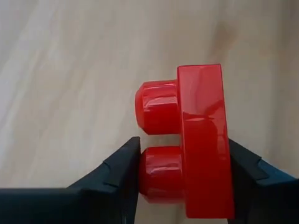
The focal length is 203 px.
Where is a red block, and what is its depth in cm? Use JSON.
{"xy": [202, 137], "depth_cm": 7.6}
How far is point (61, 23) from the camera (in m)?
0.14
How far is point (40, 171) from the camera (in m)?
0.12
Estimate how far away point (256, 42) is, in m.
0.14
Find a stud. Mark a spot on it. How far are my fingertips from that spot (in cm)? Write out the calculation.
Where the fingertips would meet: pixel (169, 149), depth ≈ 11.0 cm
Stud: pixel (158, 171), depth ≈ 8.1 cm
Forward = object depth - fingertip depth = 8.1 - 11.0 = -2.9 cm
Right of the fingertips ≈ -0.7 cm
Down from the fingertips ≈ 0.4 cm
Distance = √(forward² + right² + down²) = √((-2.9)² + (-0.7)² + 0.4²) = 3.0 cm
